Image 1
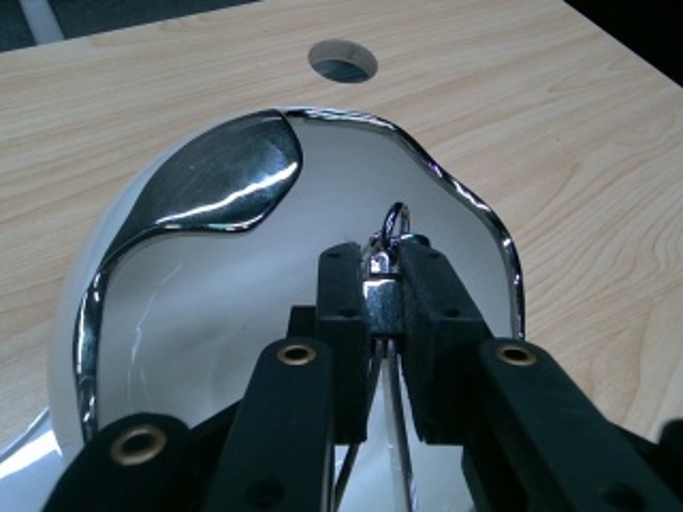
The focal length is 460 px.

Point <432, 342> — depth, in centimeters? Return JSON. {"answer_cm": 7.7}
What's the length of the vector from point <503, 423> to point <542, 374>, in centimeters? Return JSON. {"answer_cm": 1.0}
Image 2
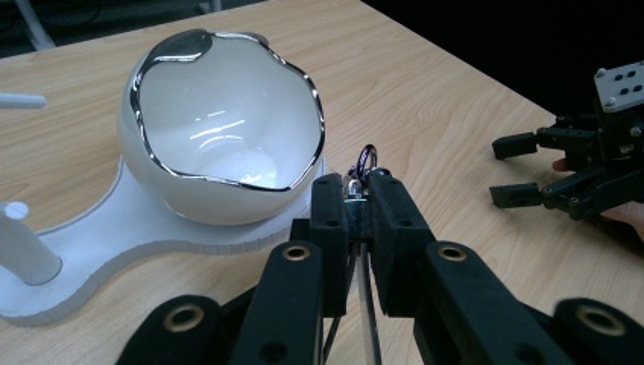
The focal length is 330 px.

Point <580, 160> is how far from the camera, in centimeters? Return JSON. {"answer_cm": 32.0}
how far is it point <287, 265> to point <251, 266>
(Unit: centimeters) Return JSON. {"answer_cm": 21.9}
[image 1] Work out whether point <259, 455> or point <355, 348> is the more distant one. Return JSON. {"answer": "point <355, 348>"}
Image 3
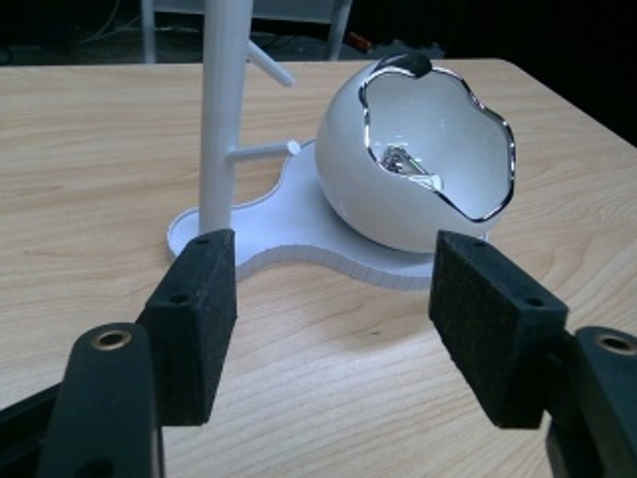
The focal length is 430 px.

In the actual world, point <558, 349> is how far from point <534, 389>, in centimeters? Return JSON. {"answer_cm": 0.8}
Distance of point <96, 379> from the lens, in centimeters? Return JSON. {"answer_cm": 5.7}
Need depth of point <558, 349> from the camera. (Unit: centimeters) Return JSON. {"answer_cm": 7.6}
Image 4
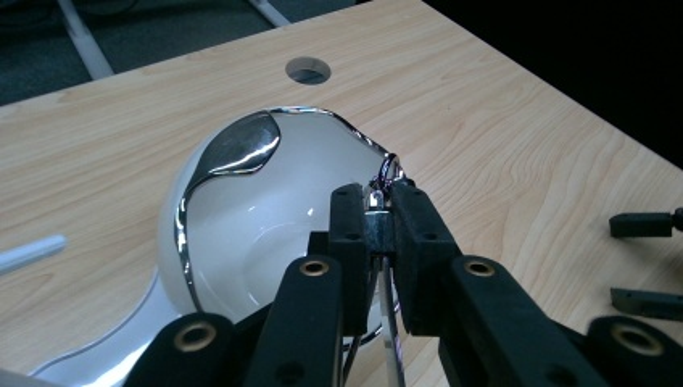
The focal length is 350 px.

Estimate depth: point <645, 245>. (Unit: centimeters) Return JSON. {"answer_cm": 33.9}
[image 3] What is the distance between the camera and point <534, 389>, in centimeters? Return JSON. {"answer_cm": 7.8}
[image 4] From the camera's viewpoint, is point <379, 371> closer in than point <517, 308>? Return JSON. {"answer": false}
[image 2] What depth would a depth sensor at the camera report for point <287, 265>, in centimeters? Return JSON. {"answer_cm": 6.9}
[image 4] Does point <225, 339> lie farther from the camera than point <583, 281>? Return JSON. {"answer": false}
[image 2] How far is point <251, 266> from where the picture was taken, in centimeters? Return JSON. {"answer_cm": 27.5}
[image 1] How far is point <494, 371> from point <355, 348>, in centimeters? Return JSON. {"answer_cm": 2.3}
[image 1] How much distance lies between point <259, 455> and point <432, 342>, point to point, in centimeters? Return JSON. {"answer_cm": 3.5}
